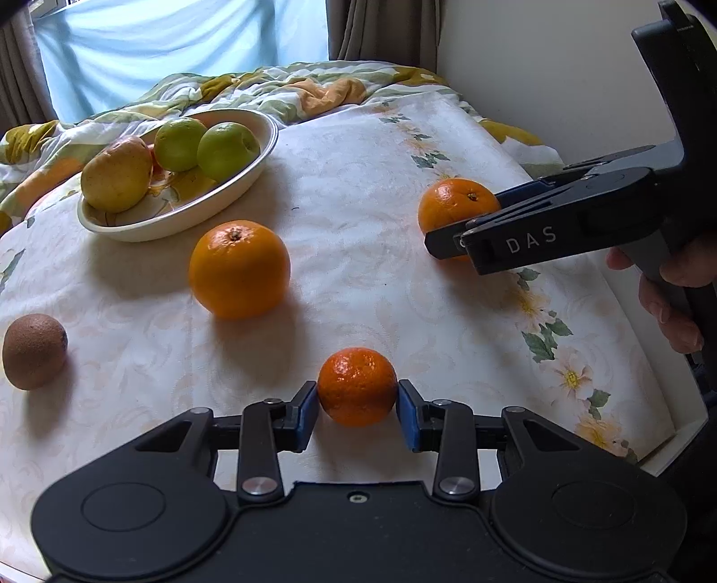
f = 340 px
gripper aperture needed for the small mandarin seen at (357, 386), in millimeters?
32 millimeters or so.
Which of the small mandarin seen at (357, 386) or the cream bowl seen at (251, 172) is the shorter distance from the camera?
The closer one is the small mandarin.
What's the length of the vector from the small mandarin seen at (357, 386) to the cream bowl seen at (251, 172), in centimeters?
Just about 17.6 centimeters.
